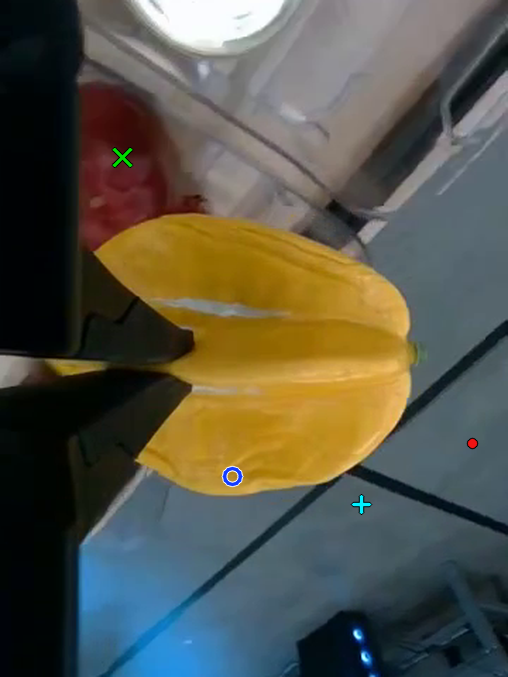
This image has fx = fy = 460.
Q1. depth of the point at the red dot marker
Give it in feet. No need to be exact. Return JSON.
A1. {"value_ft": 7}

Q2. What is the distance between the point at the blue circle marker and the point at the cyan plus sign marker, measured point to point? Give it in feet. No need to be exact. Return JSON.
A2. {"value_ft": 8}

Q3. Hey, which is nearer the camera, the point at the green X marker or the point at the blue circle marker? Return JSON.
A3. {"value": "point at the blue circle marker"}

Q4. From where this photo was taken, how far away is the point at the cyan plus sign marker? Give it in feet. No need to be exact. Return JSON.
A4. {"value_ft": 7}

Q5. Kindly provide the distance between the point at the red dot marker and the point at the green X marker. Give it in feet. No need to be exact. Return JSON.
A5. {"value_ft": 7}

